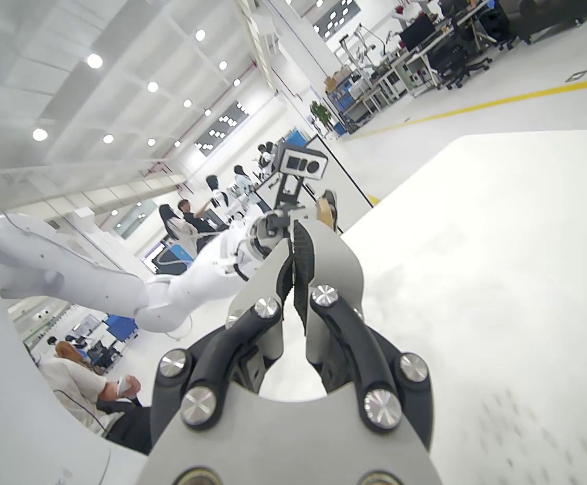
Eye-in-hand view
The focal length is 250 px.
Q1. Give the depth of the spot at [486, 34] relative to the camera. (Unit: feet) Round it. Say it as you would aloud.
A1. Twelve feet

Q2. distance from camera to the spot at [389, 177] in feet? Round it. Say it as you would aloud.
A2. Nine feet

Q3. Let me know the depth of the spot at [254, 124]. (Unit: feet) Round it. Say it as you would aloud.
A3. Nineteen feet

Q4. I need to know which of the spot at [478, 453] and the spot at [132, 64] is farther from the camera.
A4. The spot at [132, 64]

Q5. What's the distance from my viewpoint to the spot at [292, 123] in feet? Round it. Say it as you would aloud.
A5. Nineteen feet

